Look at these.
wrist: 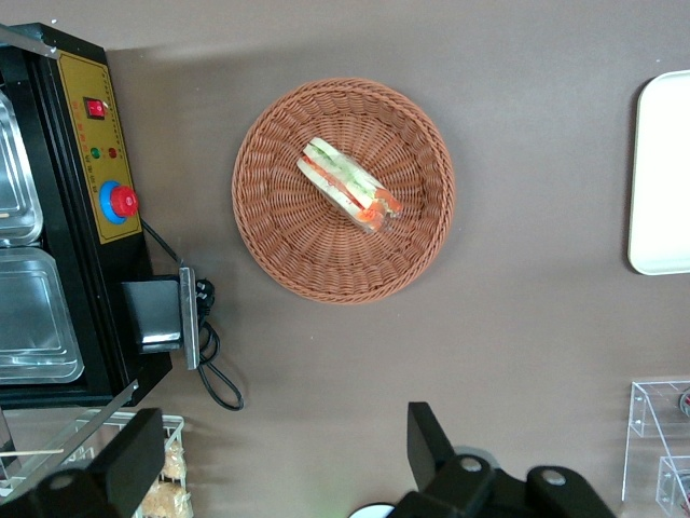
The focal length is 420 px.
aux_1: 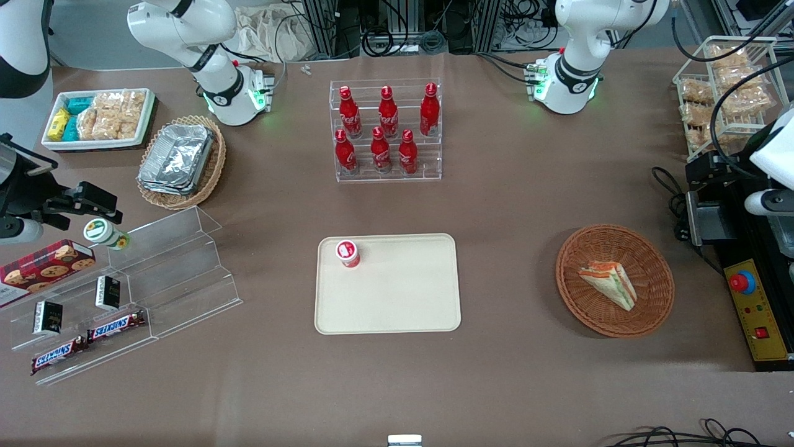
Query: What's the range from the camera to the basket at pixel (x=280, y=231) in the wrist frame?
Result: Approximately 0.610m
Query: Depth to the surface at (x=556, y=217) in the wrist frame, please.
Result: Approximately 0.587m
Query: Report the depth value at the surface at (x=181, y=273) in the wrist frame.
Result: Approximately 0.573m
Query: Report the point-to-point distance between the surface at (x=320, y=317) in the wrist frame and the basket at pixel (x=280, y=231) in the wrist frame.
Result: Approximately 0.149m
